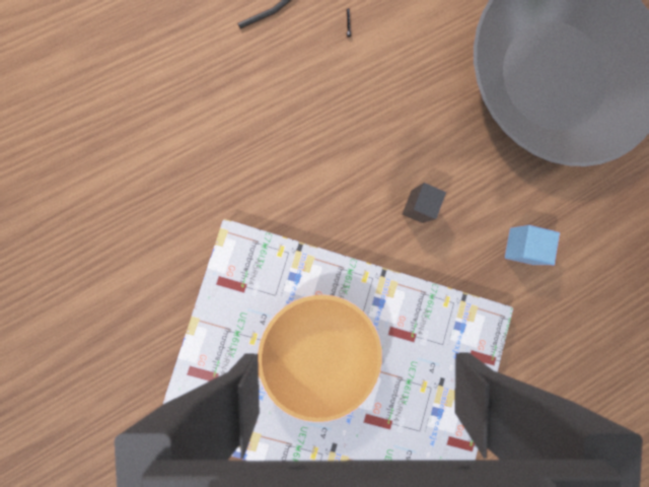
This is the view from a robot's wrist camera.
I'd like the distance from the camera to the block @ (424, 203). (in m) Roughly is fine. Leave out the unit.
0.28
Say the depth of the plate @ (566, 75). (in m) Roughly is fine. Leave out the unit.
0.32
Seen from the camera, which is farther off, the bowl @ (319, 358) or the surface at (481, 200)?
surface at (481, 200)
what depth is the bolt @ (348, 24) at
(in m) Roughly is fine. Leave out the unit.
0.31
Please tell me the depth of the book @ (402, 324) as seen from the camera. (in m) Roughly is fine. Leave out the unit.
0.29
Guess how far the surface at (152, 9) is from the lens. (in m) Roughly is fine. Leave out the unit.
0.29
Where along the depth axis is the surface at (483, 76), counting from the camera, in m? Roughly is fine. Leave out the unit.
0.30
